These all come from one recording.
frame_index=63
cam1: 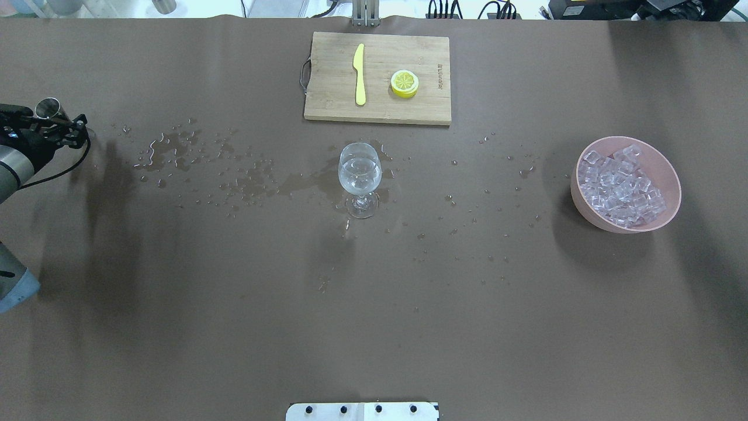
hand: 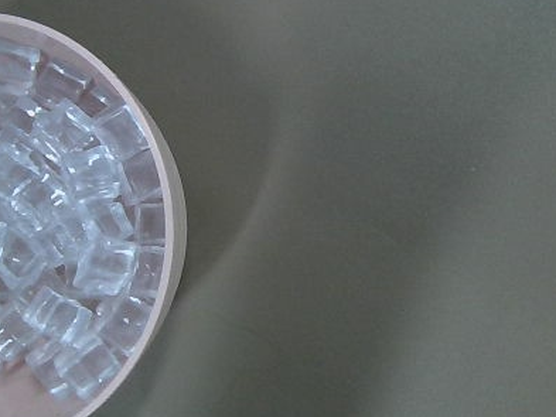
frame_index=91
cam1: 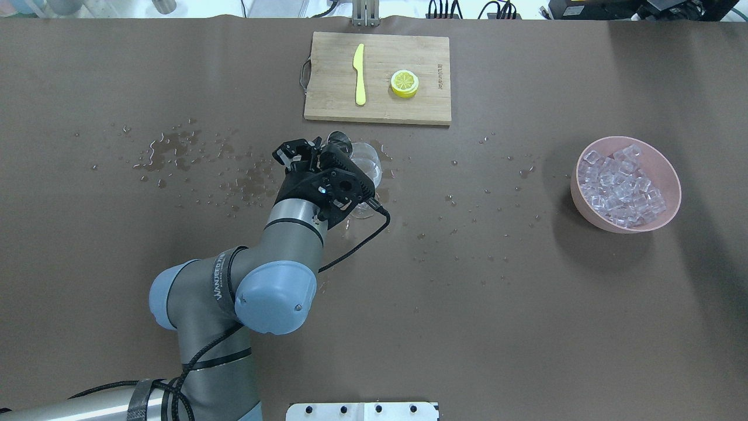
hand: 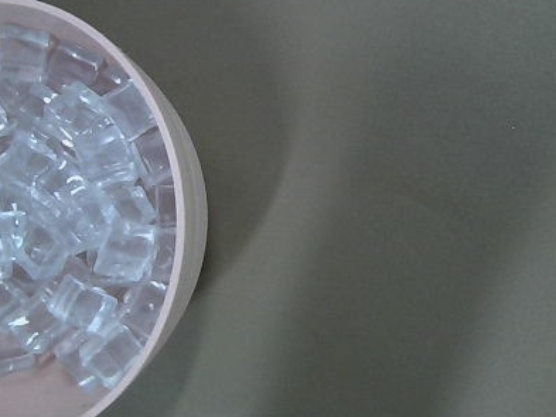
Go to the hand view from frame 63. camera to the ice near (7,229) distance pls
Around 0.331 meters.
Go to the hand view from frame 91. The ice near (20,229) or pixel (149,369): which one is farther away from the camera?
Pixel (149,369).
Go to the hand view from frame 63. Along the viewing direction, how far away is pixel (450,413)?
Around 0.346 meters.
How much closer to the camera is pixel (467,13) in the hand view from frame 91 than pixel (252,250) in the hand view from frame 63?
0.053 meters.
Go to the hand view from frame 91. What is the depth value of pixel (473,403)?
Around 0.321 meters.
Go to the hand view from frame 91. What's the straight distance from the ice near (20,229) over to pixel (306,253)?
Around 0.141 meters.
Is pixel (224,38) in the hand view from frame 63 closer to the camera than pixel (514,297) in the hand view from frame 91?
No.
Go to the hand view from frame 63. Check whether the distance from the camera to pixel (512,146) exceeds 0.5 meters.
No.
